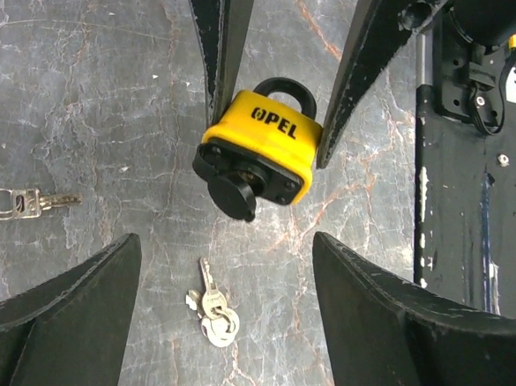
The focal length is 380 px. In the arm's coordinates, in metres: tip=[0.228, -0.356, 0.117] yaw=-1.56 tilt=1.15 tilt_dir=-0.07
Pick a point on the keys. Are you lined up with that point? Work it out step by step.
Keys: pixel (212, 303)
Going straight down, the gripper lands at: (195, 263)
Offset right in the picture: about 0.011 m
Offset up in the picture: about -0.026 m
Picture right, in the arm's axes = (cos(yaw), sin(yaw)) = (cos(-1.56), sin(-1.56)) = (0.011, -1.000)
Picture up, in the arm's axes = (-sin(yaw), cos(yaw)) = (1.000, 0.011)
Move = offset right * picture right + offset up * picture up = 0.011 * (0.011, -1.000) + (-0.026) * (1.000, 0.011) = (-0.026, -0.011) m
New position = tip + move = (0.228, -0.356) + (-0.026, -0.011) = (0.202, -0.367) m
Distance to move = sqrt((-0.026)^2 + (-0.011)^2) = 0.028 m
Lined up (within 0.02 m)? 0.028 >= 0.02, so no
